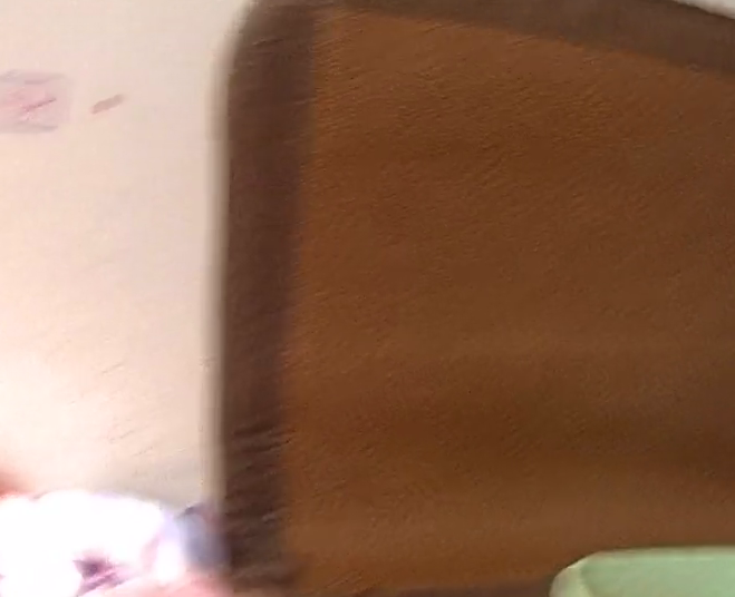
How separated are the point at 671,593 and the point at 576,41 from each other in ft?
0.89

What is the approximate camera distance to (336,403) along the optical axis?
0.40 meters

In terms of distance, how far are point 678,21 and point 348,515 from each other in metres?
0.30

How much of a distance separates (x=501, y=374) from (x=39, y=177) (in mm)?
244

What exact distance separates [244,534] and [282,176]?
0.572 ft

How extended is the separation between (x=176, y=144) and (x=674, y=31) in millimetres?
239

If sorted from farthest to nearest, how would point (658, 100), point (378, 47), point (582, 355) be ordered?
point (582, 355), point (658, 100), point (378, 47)

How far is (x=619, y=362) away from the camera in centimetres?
42.7

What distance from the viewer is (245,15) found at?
34.6 cm

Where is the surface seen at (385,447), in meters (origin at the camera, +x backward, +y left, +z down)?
(-0.412, -0.009, 0.074)

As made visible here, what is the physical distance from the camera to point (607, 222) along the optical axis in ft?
1.32

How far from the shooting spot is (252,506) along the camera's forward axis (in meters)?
0.41

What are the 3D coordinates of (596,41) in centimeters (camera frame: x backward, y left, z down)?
(-37.4, -10.1, -12.6)

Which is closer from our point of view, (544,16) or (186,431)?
(544,16)

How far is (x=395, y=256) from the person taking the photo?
0.39 m

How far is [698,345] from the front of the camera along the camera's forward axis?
0.43 m

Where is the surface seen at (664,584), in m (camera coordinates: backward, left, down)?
(-0.362, -0.141, 0.135)

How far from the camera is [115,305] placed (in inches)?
14.89

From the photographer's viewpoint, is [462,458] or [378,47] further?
[462,458]

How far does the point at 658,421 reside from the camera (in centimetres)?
44.3

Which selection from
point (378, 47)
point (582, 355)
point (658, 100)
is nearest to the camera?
point (378, 47)

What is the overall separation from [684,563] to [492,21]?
0.27 meters

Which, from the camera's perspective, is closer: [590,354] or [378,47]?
[378,47]
